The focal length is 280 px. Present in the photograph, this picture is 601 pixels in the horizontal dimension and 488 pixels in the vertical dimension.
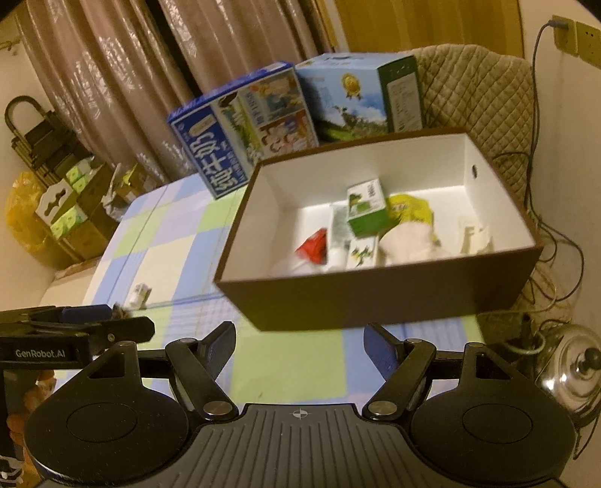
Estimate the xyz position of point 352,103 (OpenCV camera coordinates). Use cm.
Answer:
(10.6, -30.7, 48.3)

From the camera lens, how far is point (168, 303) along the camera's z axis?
1.543 ft

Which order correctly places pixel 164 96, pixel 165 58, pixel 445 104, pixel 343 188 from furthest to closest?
pixel 164 96 > pixel 165 58 > pixel 445 104 > pixel 343 188

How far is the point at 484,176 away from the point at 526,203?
581mm

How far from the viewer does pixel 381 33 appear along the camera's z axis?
47.4 centimetres

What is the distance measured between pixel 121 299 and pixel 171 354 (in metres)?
0.559

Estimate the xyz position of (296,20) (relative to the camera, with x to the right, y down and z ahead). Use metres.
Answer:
(-0.012, -1.134, 0.974)

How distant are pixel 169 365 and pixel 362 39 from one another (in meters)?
0.710

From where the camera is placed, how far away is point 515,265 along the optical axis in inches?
8.33

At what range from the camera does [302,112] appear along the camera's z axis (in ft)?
1.811

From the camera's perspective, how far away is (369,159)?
414 mm

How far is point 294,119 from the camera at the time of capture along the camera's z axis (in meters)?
0.559

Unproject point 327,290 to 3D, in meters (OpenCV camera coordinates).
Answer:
(0.028, 0.029, 0.275)

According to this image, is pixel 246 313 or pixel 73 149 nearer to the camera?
pixel 246 313

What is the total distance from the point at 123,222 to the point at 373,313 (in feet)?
2.605

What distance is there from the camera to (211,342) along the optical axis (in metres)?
0.102

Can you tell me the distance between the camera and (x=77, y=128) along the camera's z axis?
1.424m

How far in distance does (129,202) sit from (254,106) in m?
1.007

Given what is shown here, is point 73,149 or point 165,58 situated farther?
point 73,149

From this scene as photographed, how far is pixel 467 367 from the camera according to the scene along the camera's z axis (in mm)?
68

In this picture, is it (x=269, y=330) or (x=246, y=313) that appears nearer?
(x=246, y=313)

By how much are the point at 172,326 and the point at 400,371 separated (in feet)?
1.449

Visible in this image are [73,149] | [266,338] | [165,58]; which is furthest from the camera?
[73,149]
